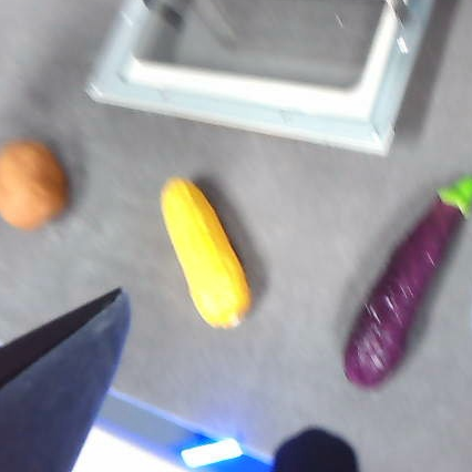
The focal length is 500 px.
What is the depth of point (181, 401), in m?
0.413
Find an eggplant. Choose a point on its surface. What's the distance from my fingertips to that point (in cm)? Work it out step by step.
Where the fingertips would meet: at (307, 300), depth ≈ 13.4 cm
Eggplant: at (408, 283), depth ≈ 34.9 cm
Forward = object depth - fingertip depth = 34.9 - 13.4 = 21.5 cm
Right of the fingertips ≈ 7.0 cm
Down from the fingertips ≈ 2.9 cm
Straight-line distance = √(forward² + right² + down²) = √(21.5² + 7.0² + 2.9²) = 22.8 cm
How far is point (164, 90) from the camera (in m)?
0.441
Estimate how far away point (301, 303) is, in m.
0.400
